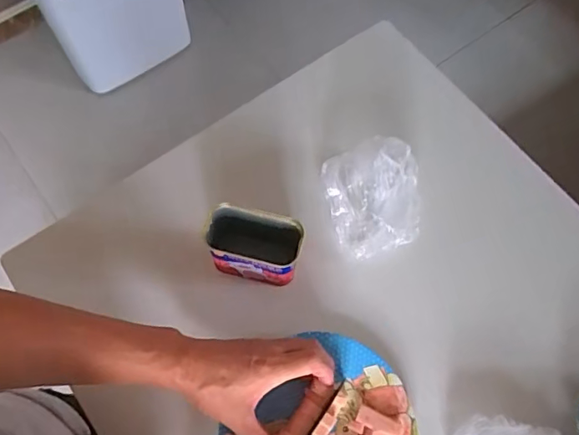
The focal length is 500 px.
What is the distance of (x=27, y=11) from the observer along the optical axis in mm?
1502

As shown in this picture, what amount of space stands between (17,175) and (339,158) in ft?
4.360

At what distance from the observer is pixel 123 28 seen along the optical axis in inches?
52.64

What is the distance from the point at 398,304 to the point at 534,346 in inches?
5.92

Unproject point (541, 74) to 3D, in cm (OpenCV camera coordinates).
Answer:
(77.4, -43.7, 155.2)

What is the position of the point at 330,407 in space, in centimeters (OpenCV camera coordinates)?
(3.8, 17.9, 47.2)

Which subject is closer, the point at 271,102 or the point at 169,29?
the point at 271,102

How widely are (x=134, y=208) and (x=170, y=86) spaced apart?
108.9 cm

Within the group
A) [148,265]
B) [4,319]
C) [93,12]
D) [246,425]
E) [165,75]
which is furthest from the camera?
[165,75]

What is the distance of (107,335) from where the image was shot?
406 millimetres

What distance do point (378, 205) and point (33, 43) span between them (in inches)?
54.25

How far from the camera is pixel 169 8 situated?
4.406ft

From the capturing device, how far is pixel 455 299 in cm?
57.8

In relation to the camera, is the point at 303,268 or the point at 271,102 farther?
the point at 271,102

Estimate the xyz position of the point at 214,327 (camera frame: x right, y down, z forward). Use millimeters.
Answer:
(-83, 122, 553)

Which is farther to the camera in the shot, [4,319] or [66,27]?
[66,27]

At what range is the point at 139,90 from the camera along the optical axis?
152.9cm

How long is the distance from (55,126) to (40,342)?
1.343 metres

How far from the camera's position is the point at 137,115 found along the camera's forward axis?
1573 millimetres

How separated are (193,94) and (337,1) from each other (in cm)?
58.9

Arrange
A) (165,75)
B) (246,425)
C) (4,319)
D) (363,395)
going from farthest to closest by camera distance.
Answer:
(165,75) > (363,395) > (246,425) > (4,319)

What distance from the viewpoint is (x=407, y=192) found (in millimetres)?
576

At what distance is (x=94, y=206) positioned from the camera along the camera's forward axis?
1.907ft
